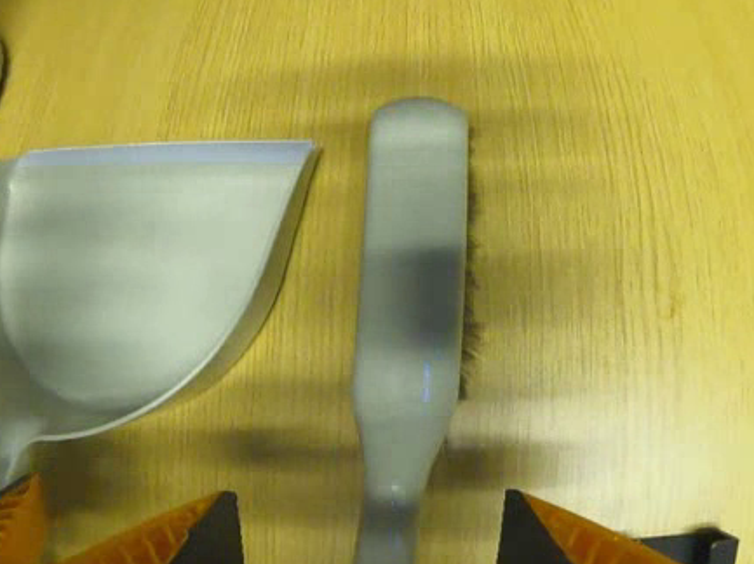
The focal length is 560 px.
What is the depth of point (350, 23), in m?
0.274
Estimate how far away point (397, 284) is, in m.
0.196
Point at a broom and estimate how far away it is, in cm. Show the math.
Position in the image: (408, 308)
Opposite edges: (357, 424), (447, 431)
Size in the image = √((447 - 357)² + (431 - 424)²) = 90 px
Actual size ≈ 3.1 cm
Depth = focal length · actual size / size in the image = 560 · 3.1 / 90 = 19.3 cm
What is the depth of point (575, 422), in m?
0.220
